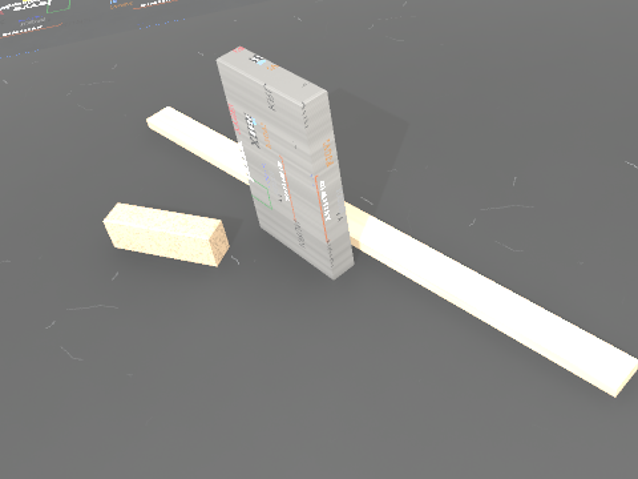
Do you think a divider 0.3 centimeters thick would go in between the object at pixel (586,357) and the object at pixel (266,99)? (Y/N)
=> Y
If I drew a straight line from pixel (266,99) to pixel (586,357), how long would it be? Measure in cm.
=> 14.4 centimeters
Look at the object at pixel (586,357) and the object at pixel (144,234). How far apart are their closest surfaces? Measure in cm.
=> 3.4 centimeters
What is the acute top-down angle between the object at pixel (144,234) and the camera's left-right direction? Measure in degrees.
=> 21 deg
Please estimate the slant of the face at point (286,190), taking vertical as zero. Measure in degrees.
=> 0 deg
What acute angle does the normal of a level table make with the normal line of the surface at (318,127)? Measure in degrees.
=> 90 deg
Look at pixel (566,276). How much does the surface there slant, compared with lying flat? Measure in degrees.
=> 0 deg
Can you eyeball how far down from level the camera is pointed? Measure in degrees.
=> 43 deg
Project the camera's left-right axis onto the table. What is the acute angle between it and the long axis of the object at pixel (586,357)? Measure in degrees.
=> 45 deg
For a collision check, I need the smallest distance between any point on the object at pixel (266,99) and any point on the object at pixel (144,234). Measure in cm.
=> 1.7 centimeters
